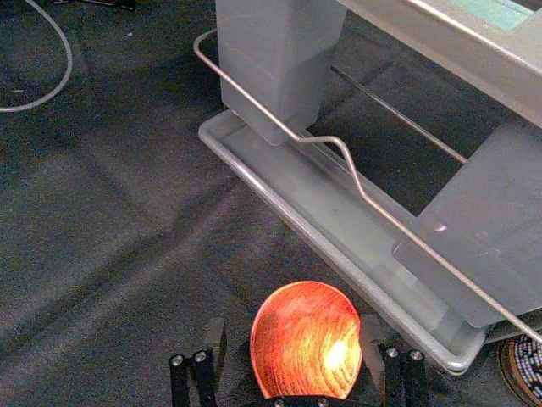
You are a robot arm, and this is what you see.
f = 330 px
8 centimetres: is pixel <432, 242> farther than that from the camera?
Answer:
Yes.
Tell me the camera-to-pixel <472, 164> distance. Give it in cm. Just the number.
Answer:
11.9
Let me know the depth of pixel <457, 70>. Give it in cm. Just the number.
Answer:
9.6
